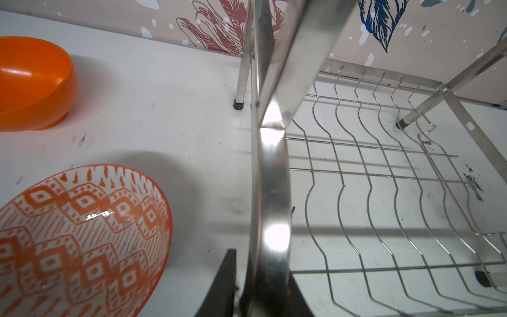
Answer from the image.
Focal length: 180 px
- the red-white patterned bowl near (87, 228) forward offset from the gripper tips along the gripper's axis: 5.6 cm
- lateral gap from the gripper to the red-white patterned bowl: 14.7 cm to the left
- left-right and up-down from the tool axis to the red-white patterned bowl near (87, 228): 14.7 cm to the left, 3.9 cm down
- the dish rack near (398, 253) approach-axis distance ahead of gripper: 7.7 cm
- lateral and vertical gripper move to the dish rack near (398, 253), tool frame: 17.6 cm to the right, 10.6 cm down
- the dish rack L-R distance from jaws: 17.6 cm to the right
